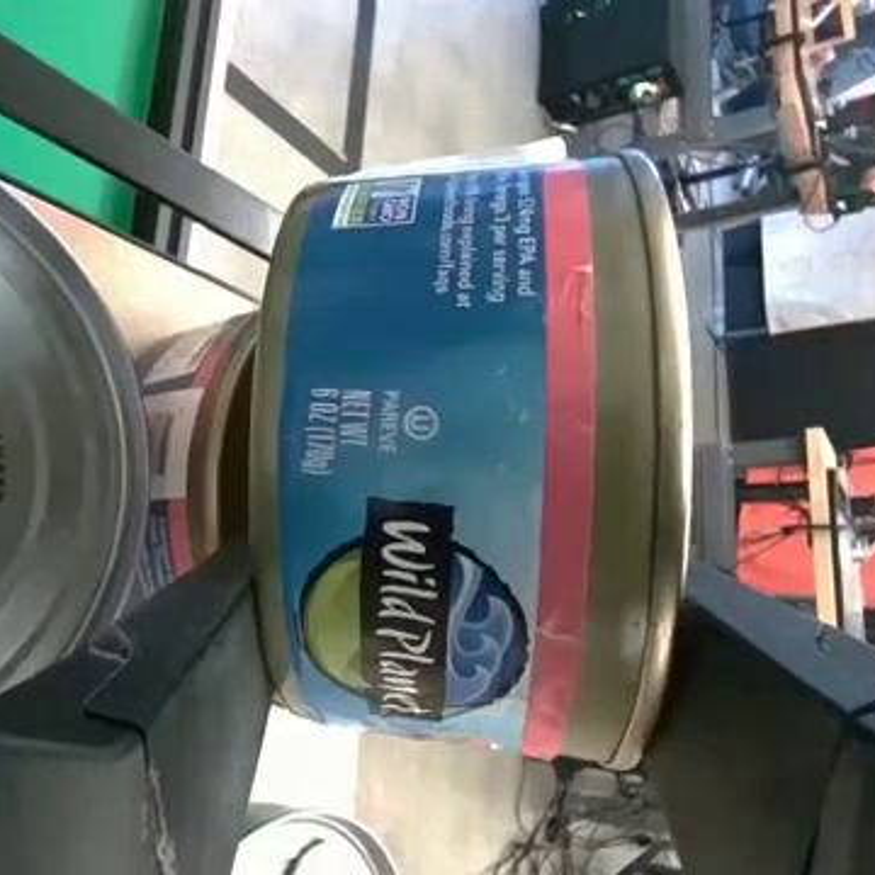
1. Could a parallel gripper set to 6 centimeters close around the blue-labelled tin at pixel (448, 450)? True or false?
true
2. Before I go further, how long is the blue-labelled tin at pixel (448, 450)? Tell me briefly.
Taking its longest dimension, the blue-labelled tin at pixel (448, 450) measures about 6.9 centimeters.
3. Estimate how far from the lens the blue-labelled tin at pixel (448, 450) is. Tell me briefly.
Looking through the camera, the blue-labelled tin at pixel (448, 450) is about 8.2 centimeters away.
